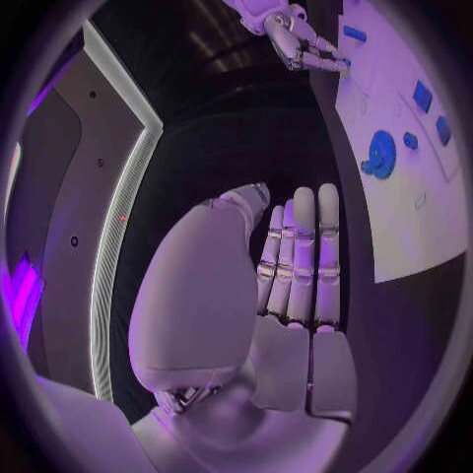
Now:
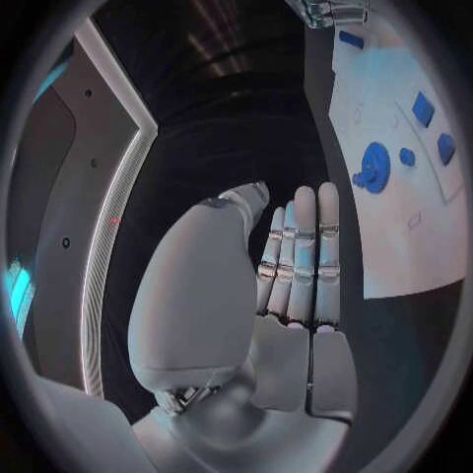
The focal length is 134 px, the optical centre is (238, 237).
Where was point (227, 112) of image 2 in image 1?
[232, 108]
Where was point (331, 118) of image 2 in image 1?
[338, 110]
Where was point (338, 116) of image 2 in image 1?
[344, 108]
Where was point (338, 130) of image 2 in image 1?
[345, 121]
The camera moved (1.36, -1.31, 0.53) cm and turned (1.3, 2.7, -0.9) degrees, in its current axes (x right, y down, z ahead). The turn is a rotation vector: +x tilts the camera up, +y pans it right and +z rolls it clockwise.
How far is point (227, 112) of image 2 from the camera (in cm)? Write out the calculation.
Same point in image 1: (232, 108)
Lens distortion: too large to triangulate
Estimated depth ≈ 102.2 cm
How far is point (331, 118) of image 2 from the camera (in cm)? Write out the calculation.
Same point in image 1: (338, 110)
Lens distortion: too large to triangulate
Estimated depth ≈ 27.9 cm
